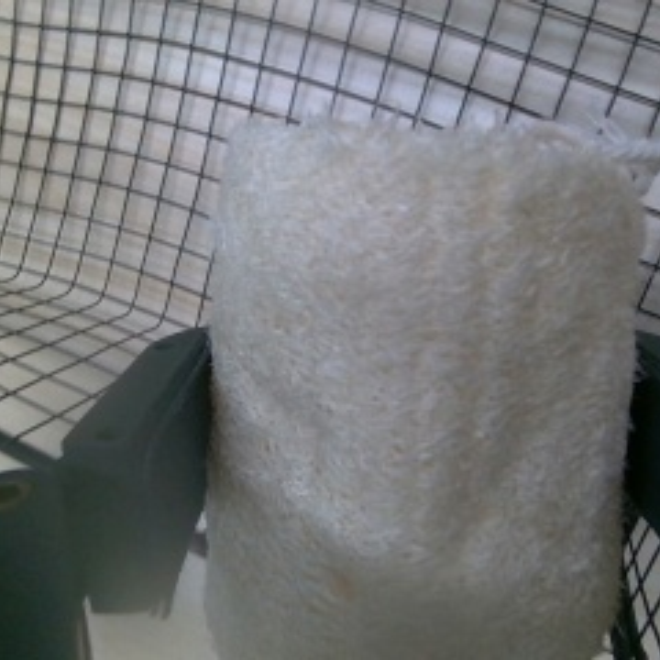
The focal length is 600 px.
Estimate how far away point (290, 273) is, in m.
0.072
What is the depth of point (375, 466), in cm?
7.2
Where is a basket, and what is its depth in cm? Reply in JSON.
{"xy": [4, 130], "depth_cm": 22.4}
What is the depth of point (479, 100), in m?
0.169
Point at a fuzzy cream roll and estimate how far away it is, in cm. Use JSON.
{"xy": [424, 279], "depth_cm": 6.8}
